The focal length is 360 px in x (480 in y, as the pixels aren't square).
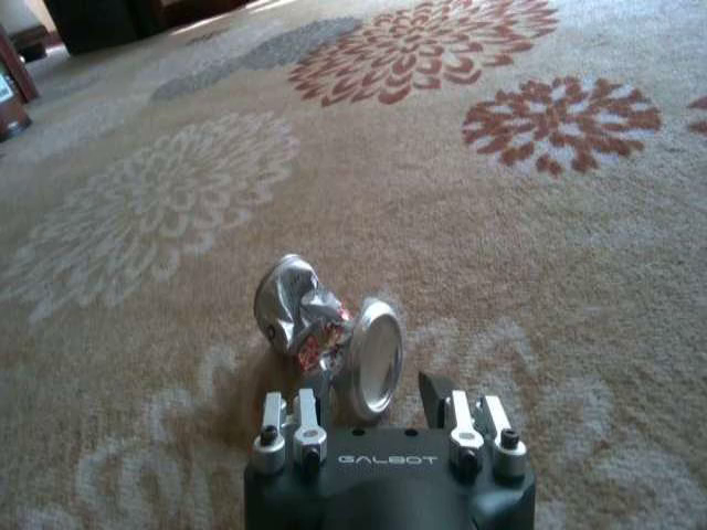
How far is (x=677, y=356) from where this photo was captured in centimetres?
21.1

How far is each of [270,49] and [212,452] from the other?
1.022 metres

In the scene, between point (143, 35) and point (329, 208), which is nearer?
point (329, 208)

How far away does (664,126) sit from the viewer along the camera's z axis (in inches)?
14.34

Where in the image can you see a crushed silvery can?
(327, 332)

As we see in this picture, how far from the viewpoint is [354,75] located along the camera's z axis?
70.9cm

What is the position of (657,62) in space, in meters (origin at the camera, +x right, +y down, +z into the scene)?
(0.386, -0.199, 0.458)

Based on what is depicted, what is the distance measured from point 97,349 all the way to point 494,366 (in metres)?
0.352

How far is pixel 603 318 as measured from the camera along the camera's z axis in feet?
0.781

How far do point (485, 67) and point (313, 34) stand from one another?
654 mm

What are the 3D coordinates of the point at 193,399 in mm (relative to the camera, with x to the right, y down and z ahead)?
(-125, 75, 274)

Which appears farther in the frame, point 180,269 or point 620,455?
point 180,269

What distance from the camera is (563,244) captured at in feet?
0.952

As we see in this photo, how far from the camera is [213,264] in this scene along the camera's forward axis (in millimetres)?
388

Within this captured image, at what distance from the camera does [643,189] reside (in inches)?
12.23

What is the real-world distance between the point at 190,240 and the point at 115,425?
20.1 cm

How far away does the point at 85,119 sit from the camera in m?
1.011

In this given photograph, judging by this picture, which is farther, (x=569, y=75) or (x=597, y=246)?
(x=569, y=75)
